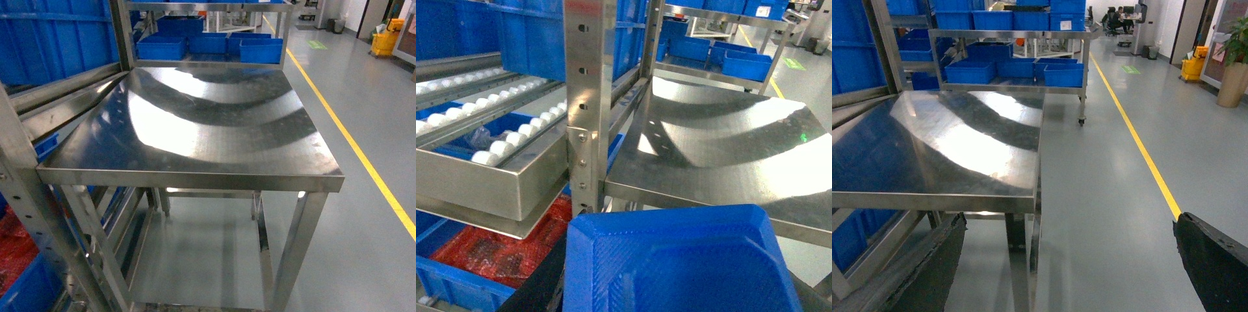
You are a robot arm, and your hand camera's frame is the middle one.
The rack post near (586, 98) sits 14 inches from the camera.
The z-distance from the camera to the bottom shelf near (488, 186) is 11 inches.
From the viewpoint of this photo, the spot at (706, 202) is 18 inches away.
